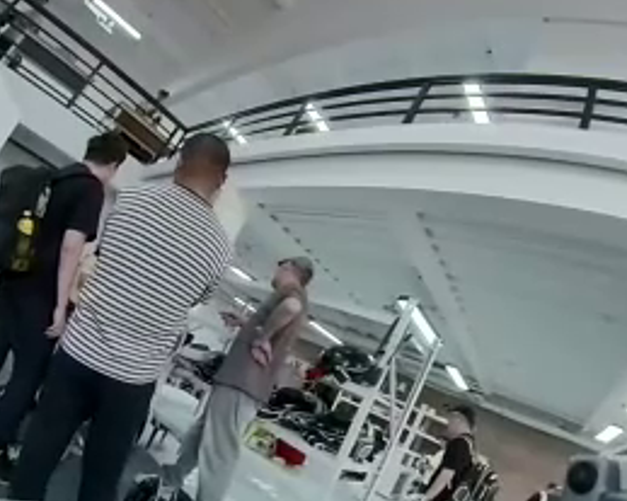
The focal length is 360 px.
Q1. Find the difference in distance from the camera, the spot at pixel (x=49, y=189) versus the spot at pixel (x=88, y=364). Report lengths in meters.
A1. 0.51

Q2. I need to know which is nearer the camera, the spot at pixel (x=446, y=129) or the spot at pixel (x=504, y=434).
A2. spot at pixel (x=446, y=129)

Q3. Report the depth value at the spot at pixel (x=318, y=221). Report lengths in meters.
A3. 4.02

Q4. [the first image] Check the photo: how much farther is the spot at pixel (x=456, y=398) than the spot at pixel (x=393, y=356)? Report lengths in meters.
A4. 3.14

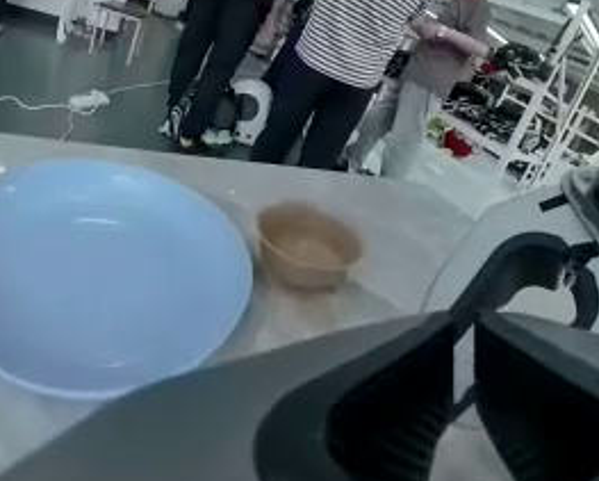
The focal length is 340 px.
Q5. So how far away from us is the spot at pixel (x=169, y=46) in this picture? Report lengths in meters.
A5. 3.65

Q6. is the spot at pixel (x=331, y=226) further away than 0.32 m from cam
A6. Yes.

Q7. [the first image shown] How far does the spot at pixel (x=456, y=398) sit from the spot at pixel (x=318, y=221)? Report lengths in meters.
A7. 3.38

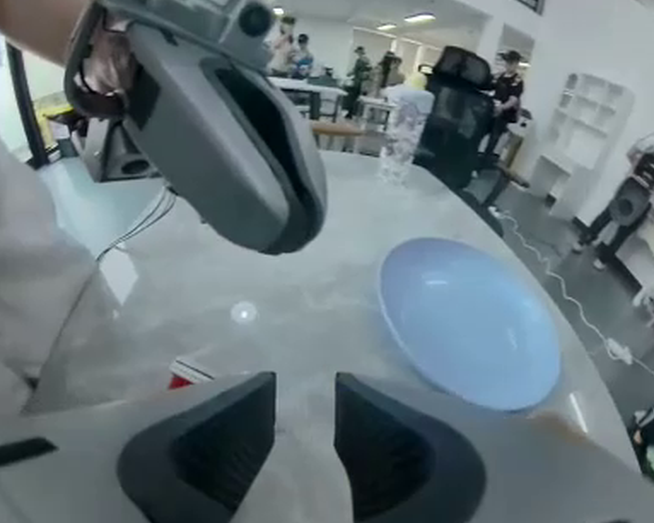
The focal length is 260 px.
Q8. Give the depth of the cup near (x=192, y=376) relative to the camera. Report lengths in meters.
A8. 0.14

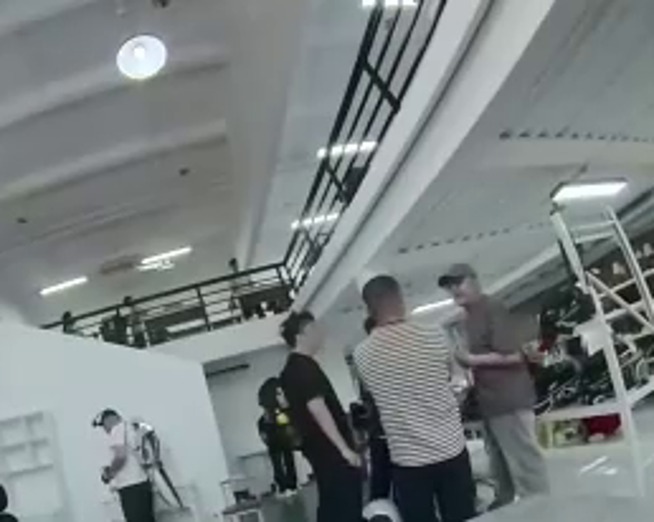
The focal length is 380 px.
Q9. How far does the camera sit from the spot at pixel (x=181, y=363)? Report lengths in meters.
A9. 4.16

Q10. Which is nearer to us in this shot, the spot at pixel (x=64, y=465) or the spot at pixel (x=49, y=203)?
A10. spot at pixel (x=64, y=465)

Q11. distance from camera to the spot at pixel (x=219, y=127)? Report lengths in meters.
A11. 6.67

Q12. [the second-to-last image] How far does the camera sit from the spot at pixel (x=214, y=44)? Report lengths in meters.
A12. 0.11

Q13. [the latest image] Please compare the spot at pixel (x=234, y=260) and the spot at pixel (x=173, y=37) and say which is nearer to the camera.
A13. spot at pixel (x=173, y=37)

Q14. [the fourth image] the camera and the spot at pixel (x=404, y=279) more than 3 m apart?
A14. Yes.

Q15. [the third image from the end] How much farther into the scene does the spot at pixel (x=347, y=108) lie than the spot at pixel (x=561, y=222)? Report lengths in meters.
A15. 1.14

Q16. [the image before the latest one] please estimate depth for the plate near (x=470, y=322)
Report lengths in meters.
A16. 0.31

